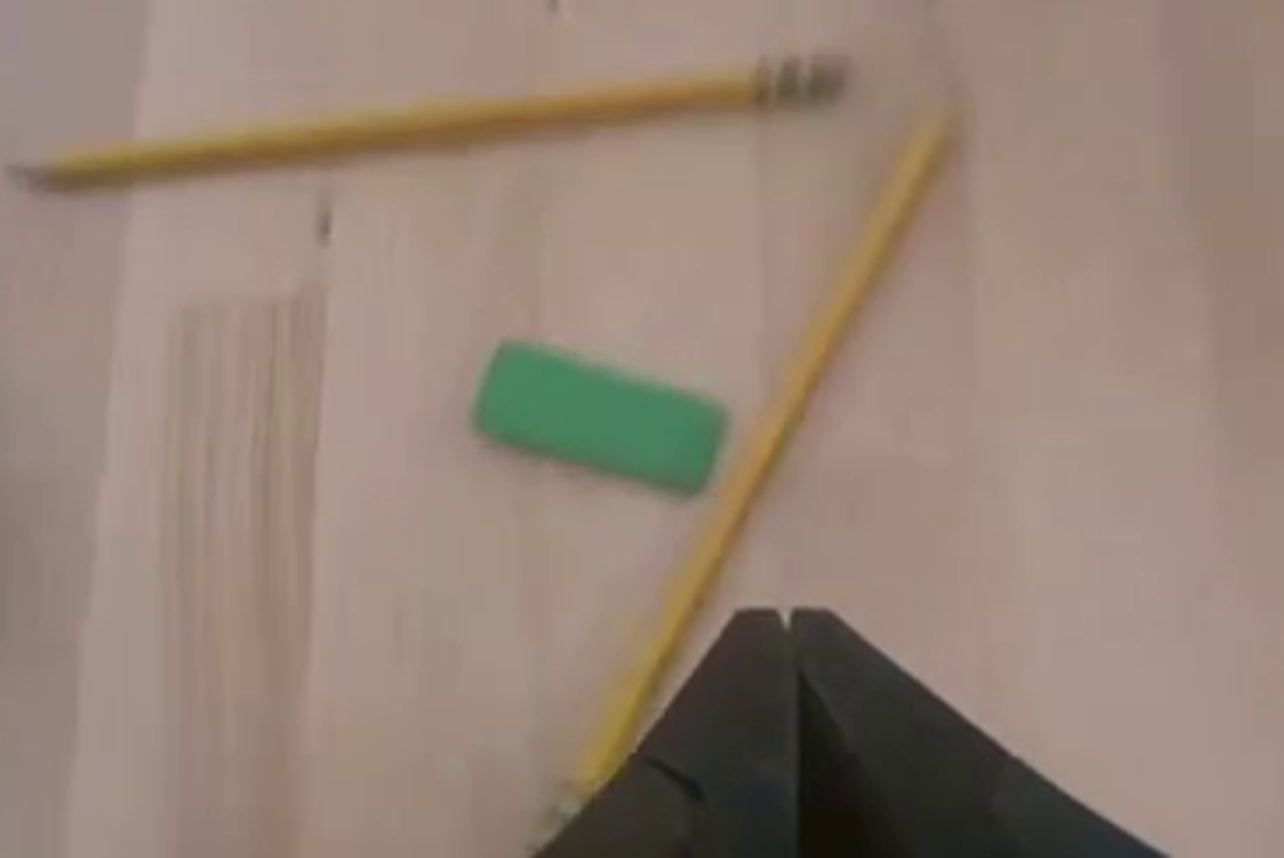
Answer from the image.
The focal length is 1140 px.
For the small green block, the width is 2.0 cm.
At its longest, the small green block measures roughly 5.0 cm.
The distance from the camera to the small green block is 23.1 cm.
